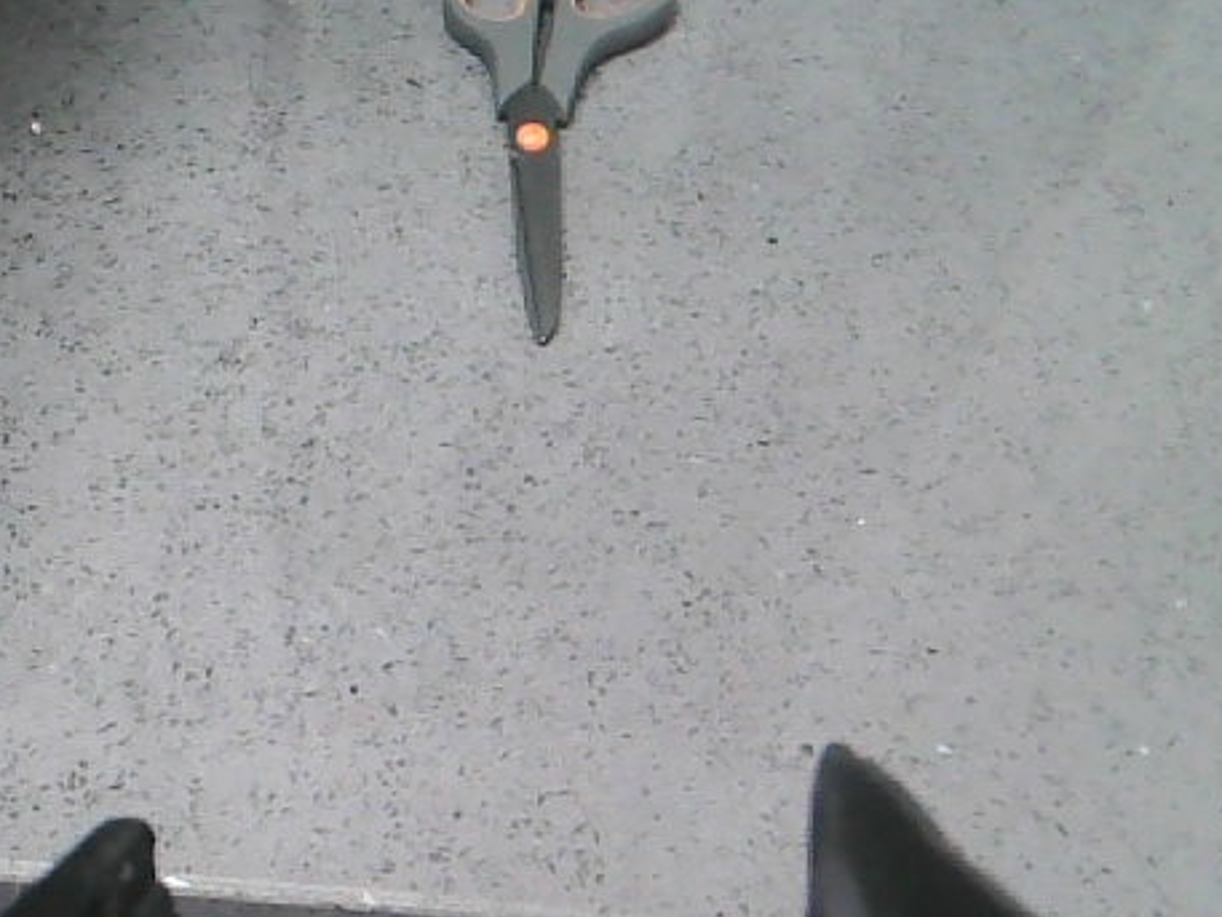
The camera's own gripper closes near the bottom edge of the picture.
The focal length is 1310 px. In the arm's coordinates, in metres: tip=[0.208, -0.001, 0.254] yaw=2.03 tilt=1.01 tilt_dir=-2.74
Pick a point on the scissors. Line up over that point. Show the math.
Scissors: at (536, 94)
Going straight down, the gripper lands: below the image
Error right in the image ~ 0.028 m
Error up in the image ~ 0.316 m
Image right, in the arm's axes = (cos(yaw), sin(yaw)) = (cos(2.03), sin(2.03)) = (-0.443, 0.896)
Image up, in the arm's axes = (-sin(yaw), cos(yaw)) = (-0.896, -0.443)
Move = error right * image right + error up * image up = 0.028 * (-0.443, 0.896) + 0.316 * (-0.896, -0.443) = (-0.296, -0.115) m
Goal = tip + move = (0.208, -0.001) + (-0.296, -0.115) = (-0.088, -0.116) m
Distance to move = sqrt((-0.296)**2 + (-0.115)**2) = 0.318 m
Lined up already (within 0.02 m)? 0.318 >= 0.02, so no
